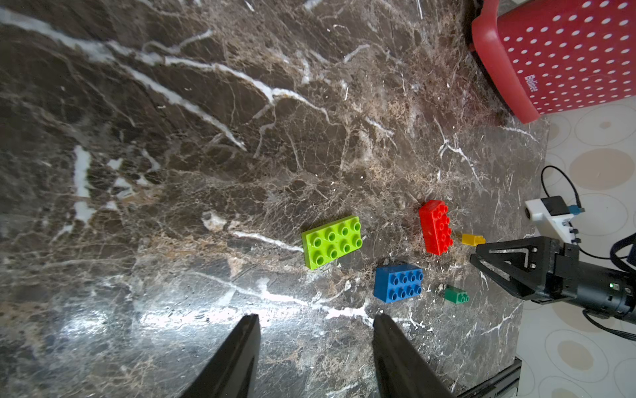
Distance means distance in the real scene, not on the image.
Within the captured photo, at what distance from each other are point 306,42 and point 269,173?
0.11 m

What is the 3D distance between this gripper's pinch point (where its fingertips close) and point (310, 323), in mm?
136

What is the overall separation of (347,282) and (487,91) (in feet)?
1.34

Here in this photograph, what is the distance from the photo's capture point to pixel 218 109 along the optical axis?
0.16 metres

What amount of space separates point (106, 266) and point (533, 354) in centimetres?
96.0

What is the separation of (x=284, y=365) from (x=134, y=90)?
0.23 m

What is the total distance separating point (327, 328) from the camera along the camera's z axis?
0.23m

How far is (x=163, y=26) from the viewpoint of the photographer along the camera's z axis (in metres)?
0.14

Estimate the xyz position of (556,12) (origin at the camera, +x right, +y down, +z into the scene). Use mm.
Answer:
(290, -210, 267)

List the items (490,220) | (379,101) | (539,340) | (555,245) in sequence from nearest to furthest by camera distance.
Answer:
(379,101)
(555,245)
(490,220)
(539,340)

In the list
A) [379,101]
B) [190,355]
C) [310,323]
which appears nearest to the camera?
[190,355]

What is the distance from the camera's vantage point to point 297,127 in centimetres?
19.4

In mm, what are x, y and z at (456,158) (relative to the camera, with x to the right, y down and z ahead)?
(222, -60, 349)

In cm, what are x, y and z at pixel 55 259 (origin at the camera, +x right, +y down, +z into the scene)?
(-14.0, 3.0, 11.9)

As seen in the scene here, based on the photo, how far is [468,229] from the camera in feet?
1.28

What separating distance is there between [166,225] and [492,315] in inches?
24.79

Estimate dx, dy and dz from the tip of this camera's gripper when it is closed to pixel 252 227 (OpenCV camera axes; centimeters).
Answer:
(-5.0, -3.0, 8.2)

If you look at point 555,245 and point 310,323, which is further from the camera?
point 555,245

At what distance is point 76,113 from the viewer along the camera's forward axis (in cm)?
12.0

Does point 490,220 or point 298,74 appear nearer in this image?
point 298,74

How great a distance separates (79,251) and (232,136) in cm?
10.8

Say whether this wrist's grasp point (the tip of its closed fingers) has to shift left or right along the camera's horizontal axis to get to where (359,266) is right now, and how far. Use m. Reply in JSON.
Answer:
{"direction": "right", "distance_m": 0.050}

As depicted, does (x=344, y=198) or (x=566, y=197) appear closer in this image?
(x=344, y=198)

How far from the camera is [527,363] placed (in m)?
0.63

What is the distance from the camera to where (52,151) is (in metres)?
0.12

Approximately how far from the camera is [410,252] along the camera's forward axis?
29.8 cm

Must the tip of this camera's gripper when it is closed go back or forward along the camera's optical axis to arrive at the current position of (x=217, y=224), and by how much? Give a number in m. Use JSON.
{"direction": "forward", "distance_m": 0.068}
